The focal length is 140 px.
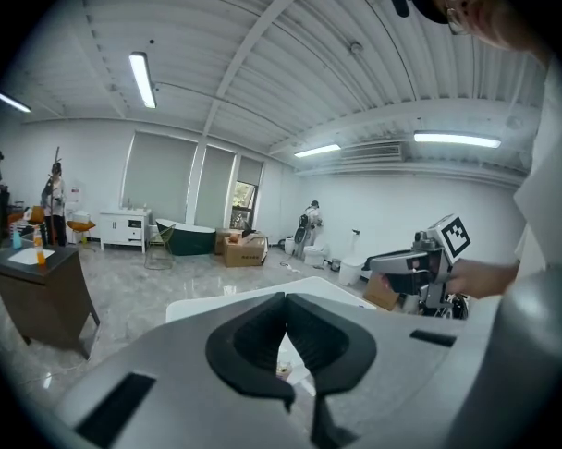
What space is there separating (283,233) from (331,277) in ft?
8.069

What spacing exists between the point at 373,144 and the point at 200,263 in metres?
4.184

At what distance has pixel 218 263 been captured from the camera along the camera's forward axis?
2.700m

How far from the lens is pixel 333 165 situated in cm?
349.8

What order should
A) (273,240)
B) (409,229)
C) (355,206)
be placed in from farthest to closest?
(273,240) → (355,206) → (409,229)

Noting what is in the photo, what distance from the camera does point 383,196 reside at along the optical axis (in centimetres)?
281.3

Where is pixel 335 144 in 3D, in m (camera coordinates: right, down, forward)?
(1.053, -1.553, 2.362)

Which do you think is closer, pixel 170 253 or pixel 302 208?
pixel 170 253

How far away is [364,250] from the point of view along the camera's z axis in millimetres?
3072

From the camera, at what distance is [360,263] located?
2.653 meters

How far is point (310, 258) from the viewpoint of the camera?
3638 mm

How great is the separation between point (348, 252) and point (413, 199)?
2.021 metres

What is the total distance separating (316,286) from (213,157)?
382.4cm

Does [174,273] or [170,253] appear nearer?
[174,273]

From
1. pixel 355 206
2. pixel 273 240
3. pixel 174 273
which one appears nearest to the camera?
pixel 174 273

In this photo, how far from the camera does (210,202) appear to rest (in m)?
3.561

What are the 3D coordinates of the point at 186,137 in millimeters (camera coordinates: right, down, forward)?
(-2332, -2137, 2716)

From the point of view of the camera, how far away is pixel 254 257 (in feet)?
9.397

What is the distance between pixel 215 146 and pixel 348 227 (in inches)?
163.15

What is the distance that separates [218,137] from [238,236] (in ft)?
8.320

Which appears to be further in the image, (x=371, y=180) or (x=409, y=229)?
(x=371, y=180)

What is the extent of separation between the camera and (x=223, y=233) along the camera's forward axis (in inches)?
121.01

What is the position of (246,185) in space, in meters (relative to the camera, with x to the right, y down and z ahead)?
(-1.080, -1.222, 4.183)
